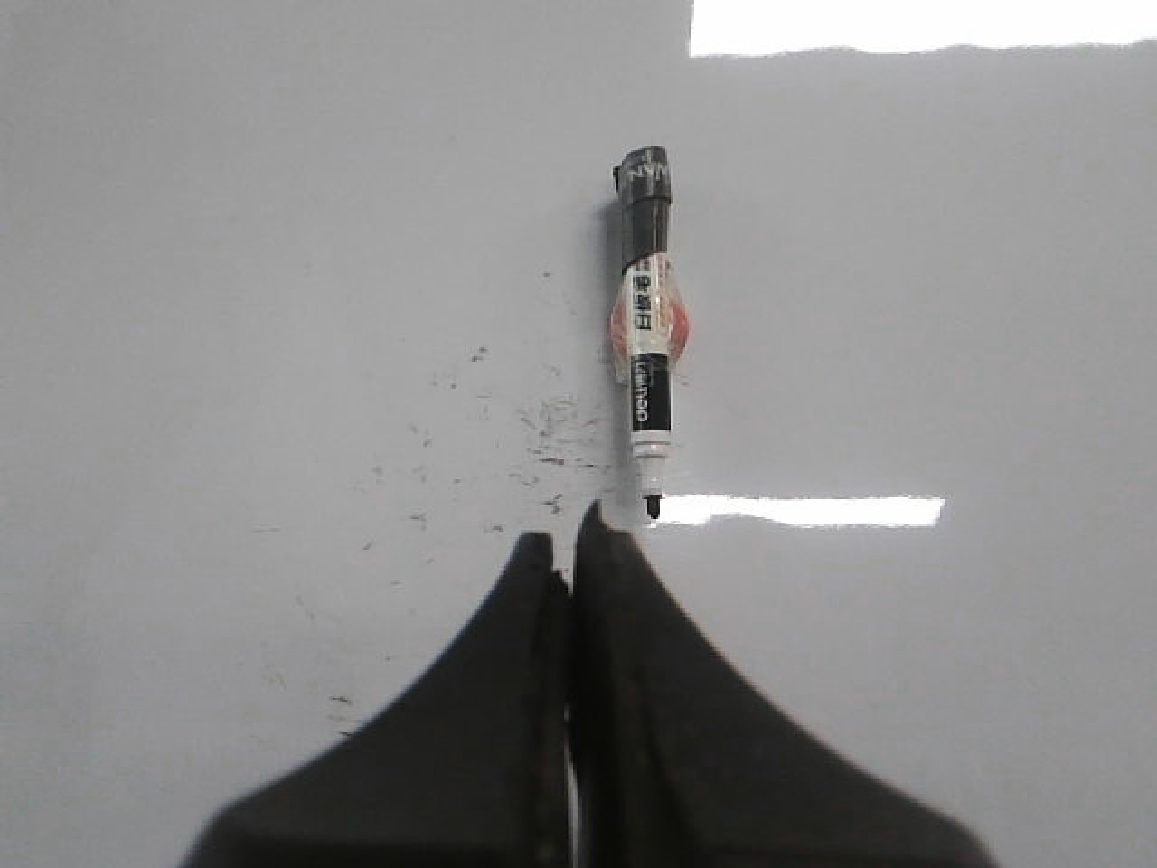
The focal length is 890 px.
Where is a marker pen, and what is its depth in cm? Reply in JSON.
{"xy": [649, 353], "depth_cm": 31.8}
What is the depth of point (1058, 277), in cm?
34.7
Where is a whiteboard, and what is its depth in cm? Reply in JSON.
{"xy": [219, 272], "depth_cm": 35.1}
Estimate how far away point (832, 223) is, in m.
0.352
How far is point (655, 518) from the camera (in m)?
0.311
